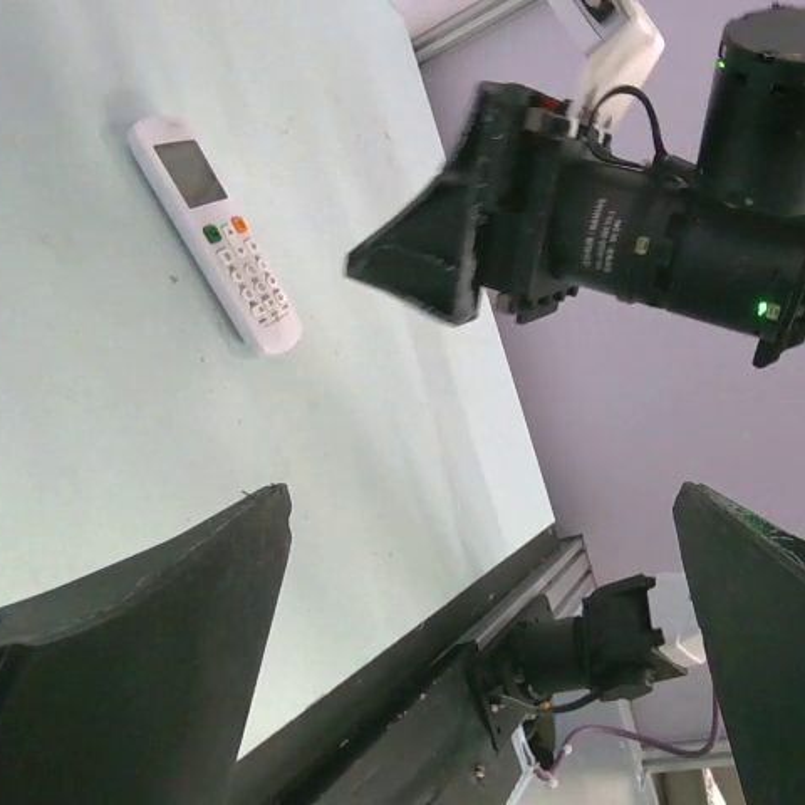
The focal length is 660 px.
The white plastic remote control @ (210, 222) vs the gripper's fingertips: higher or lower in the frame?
Higher.
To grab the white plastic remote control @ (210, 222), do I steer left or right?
Left.
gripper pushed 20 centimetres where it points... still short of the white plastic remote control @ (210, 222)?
Yes.
